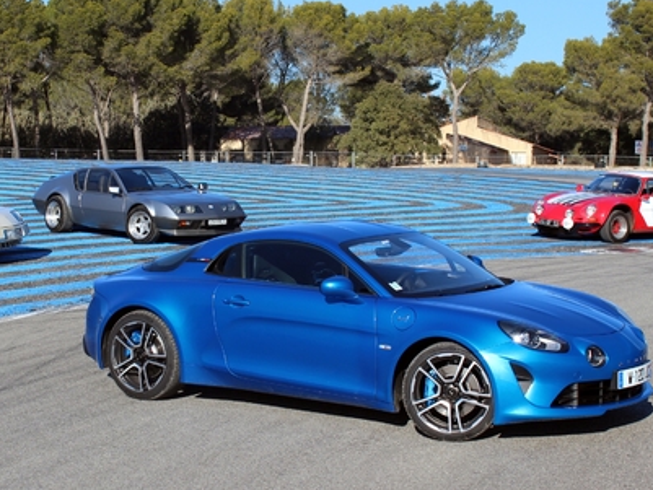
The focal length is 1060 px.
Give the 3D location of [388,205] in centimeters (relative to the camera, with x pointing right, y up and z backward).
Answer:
(152, 97, -2657)

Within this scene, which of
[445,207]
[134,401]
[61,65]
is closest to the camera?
[134,401]

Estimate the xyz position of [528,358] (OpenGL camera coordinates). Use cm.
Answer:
(112, -63, -605)

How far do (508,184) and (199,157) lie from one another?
35.0 m

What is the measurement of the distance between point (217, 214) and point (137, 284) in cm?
1002

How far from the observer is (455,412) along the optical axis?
6.21m

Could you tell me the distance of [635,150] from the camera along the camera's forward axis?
7449 cm

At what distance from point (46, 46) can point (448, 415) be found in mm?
57331

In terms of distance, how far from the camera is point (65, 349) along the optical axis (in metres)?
9.13

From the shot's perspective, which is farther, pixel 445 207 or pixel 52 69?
pixel 52 69

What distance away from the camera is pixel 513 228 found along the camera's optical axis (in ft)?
73.0

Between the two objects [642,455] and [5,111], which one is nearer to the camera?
[642,455]

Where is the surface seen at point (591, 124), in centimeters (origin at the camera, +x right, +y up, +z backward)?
(1809, 826, -7465)

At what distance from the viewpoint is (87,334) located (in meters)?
7.78

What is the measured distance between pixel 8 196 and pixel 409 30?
5034 centimetres

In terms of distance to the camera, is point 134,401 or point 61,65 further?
point 61,65

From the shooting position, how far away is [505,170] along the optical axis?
58.7m

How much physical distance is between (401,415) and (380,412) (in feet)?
0.80

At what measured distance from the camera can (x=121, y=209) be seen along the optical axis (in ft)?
58.0

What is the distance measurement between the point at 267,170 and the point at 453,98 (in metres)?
34.6

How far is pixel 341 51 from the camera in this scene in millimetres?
67784

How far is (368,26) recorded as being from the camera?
7312 centimetres

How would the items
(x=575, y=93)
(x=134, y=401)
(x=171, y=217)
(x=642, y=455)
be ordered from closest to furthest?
(x=642, y=455)
(x=134, y=401)
(x=171, y=217)
(x=575, y=93)
